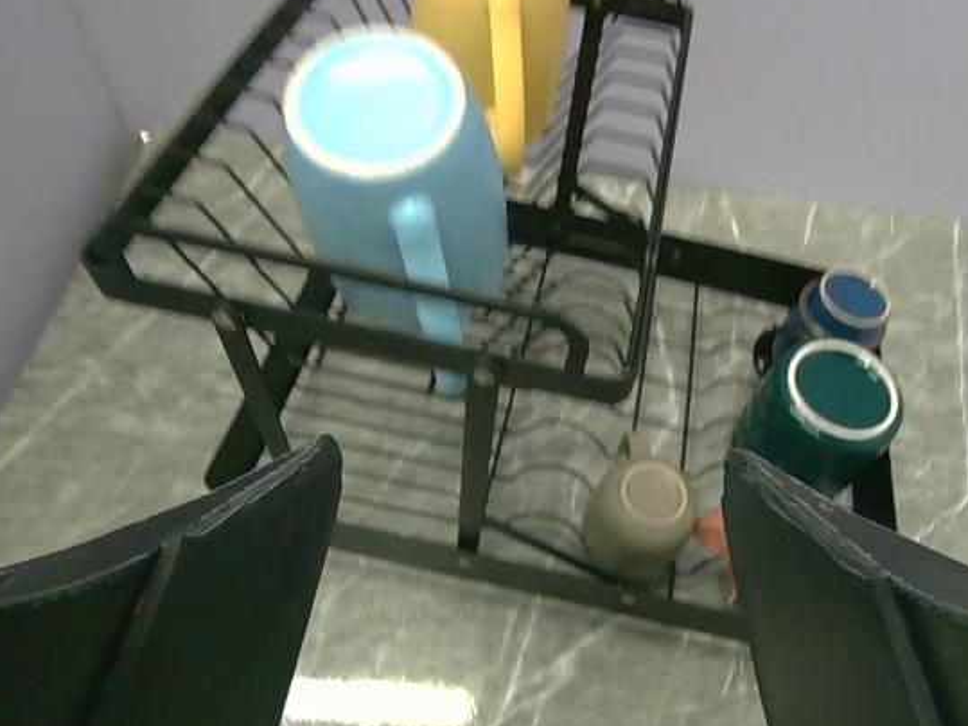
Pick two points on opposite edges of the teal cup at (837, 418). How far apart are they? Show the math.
Physical size ~ 8.1 cm
Edges: (765, 378), (887, 447)
Size in the image = sqrt((887 - 765)**2 + (447 - 378)**2) = 140 px
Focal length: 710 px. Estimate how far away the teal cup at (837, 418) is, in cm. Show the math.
Depth = focal length * physical size / size in the image = 710 * 8.1 / 140 = 41.1 cm
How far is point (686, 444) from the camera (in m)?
0.502
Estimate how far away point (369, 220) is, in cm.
22.7
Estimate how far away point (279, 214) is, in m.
0.597
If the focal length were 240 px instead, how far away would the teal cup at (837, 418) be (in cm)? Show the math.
Depth = focal length * physical size / size in the image = 240 * 8.1 / 140 = 13.9 cm
